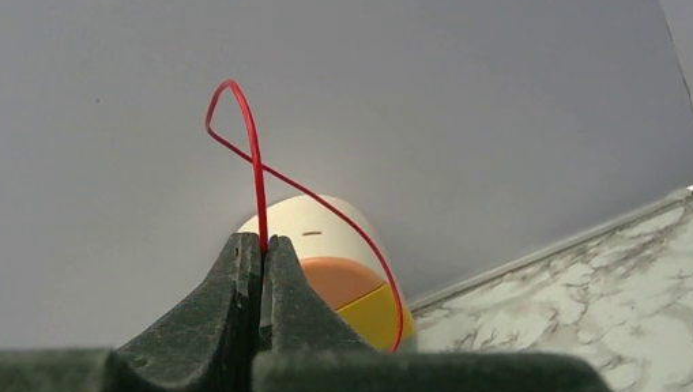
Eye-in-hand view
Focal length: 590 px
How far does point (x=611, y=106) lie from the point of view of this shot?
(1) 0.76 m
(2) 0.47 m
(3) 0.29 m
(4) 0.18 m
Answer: (1)
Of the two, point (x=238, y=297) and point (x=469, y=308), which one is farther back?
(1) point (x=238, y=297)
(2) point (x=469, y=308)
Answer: (2)
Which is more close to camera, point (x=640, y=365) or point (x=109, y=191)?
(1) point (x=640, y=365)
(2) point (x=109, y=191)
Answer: (1)
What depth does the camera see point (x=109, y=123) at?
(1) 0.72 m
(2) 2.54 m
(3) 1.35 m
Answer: (1)
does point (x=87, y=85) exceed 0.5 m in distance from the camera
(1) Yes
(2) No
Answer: (1)
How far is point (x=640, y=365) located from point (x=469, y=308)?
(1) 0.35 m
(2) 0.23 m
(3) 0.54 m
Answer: (2)
